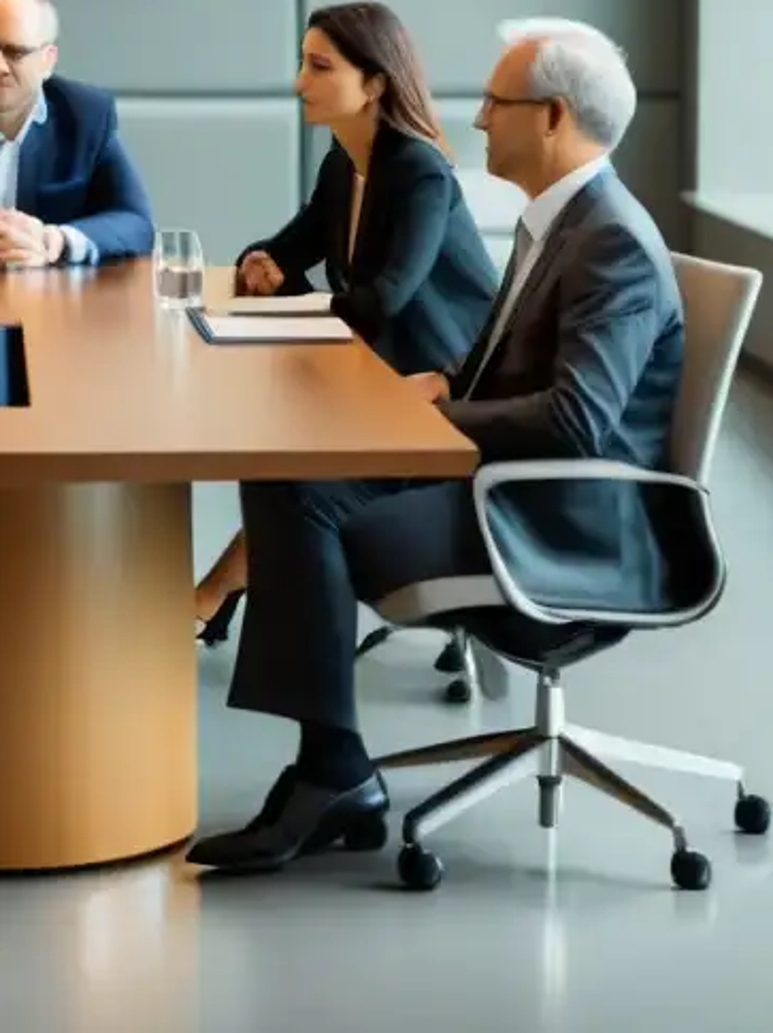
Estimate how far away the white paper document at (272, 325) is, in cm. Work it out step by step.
Opposite edges: (194, 327), (353, 332)
Actual size ≈ 25.4 cm
Apparent size = √((353 - 194)² + (332 - 327)²) = 159 px
Focal length ≈ 2830 px
Depth = focal length · actual size / apparent size = 2830 · 25.4 / 159 = 452.1 cm
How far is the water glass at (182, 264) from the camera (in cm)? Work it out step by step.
Opposite edges: (179, 230), (179, 308)
Actual size ≈ 13.4 cm
Apparent size = 308 - 230 = 78 px
Depth = focal length · actual size / apparent size = 2830 · 13.4 / 78 = 486.2 cm
